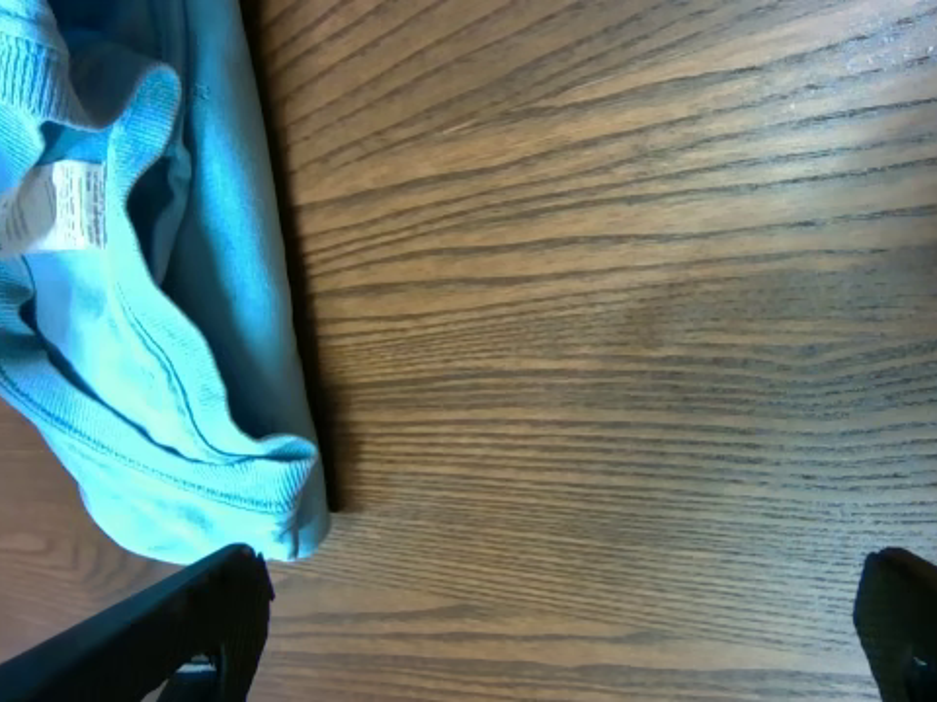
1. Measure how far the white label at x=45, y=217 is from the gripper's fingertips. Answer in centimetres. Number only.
19.4
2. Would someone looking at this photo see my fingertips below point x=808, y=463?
yes
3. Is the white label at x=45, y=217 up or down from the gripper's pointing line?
up
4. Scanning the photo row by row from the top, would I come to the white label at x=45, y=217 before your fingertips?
yes
